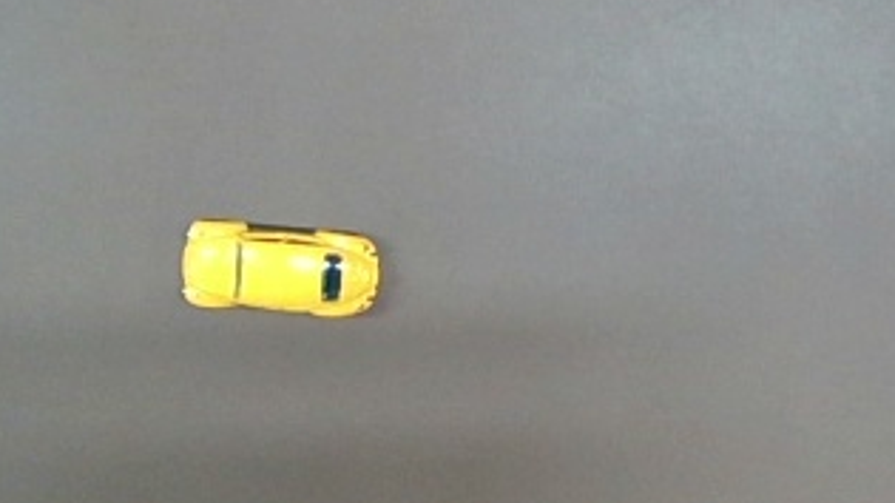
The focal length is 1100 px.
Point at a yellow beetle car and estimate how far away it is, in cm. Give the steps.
Position in the image: (313, 271)
Edges: (182, 261), (378, 276)
Size in pixels = √((378 - 182)² + (276 - 261)²) = 197 px
Physical size ≈ 10.3 cm
Distance = focal length × physical size / size in pixels = 1100 × 10.3 / 197 = 57.5 cm
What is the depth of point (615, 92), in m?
0.605
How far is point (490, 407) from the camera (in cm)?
61.6
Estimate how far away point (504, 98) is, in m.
0.605
